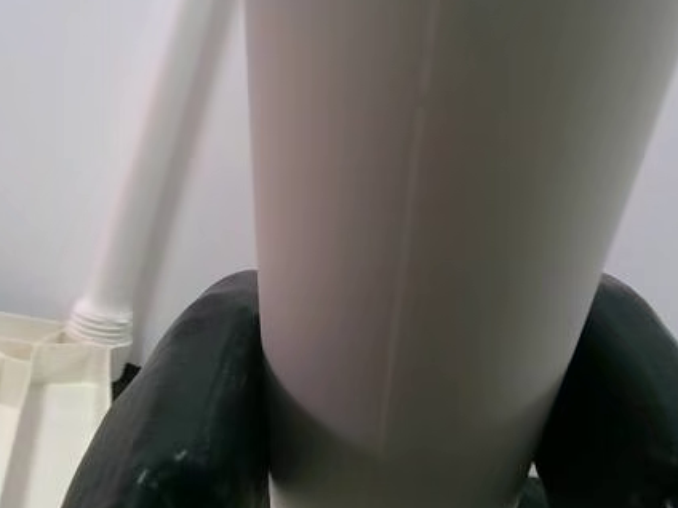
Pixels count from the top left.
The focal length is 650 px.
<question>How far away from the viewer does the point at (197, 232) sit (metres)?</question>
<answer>0.509 metres</answer>
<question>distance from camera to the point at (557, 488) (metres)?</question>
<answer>0.071 metres</answer>
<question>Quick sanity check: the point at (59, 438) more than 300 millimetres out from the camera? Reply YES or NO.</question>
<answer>YES</answer>
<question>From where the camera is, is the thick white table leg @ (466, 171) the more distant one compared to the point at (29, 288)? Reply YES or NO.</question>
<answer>NO</answer>
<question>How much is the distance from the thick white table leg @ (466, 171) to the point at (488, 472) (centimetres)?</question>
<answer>3.4 centimetres</answer>
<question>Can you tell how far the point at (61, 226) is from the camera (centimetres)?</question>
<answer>50.0 centimetres</answer>
